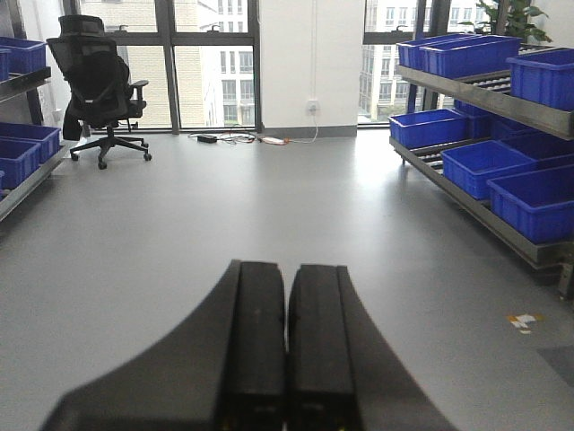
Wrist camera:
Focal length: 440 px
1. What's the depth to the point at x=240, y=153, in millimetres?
3652mm
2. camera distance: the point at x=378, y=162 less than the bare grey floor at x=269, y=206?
Nope
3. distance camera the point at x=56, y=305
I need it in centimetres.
178.9cm
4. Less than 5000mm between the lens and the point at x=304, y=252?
Yep
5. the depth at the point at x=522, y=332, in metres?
1.613m
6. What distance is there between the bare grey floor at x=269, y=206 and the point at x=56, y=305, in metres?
1.236m
